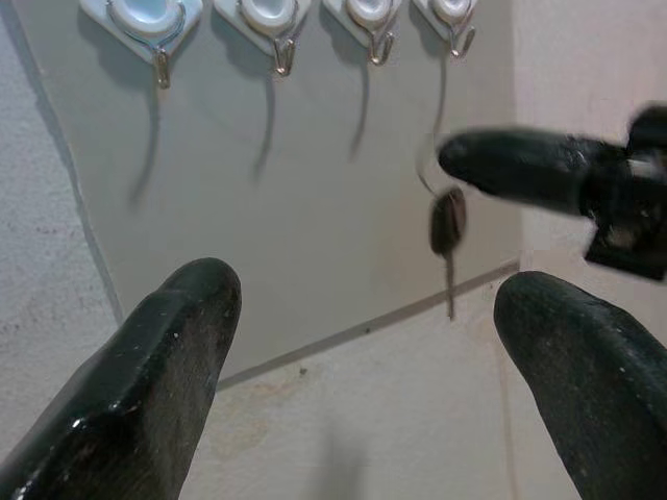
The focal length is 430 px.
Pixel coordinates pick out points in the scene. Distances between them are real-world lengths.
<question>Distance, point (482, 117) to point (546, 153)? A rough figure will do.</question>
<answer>about 152 mm</answer>
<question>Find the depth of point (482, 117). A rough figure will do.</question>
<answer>about 302 mm</answer>
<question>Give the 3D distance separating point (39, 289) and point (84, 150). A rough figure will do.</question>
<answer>about 70 mm</answer>
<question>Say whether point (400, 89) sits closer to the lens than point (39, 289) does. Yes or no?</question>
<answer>no</answer>
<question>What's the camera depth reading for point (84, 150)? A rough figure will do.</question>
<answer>about 198 mm</answer>
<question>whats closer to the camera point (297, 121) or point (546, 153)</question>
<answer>point (546, 153)</answer>
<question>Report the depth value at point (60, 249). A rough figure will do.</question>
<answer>about 202 mm</answer>
